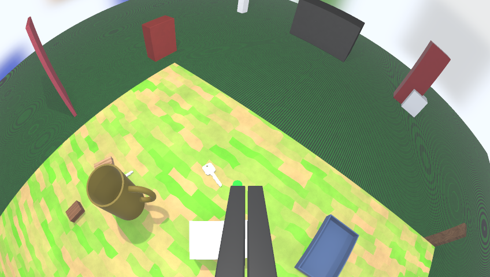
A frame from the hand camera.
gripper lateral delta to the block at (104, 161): 292mm to the left.
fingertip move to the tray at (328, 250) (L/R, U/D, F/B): 156mm to the right, then 263mm down, then 125mm forward.
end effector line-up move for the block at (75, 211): 330mm to the left, then 181mm down.
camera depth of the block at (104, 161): 329mm.
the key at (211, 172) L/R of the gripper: Left.
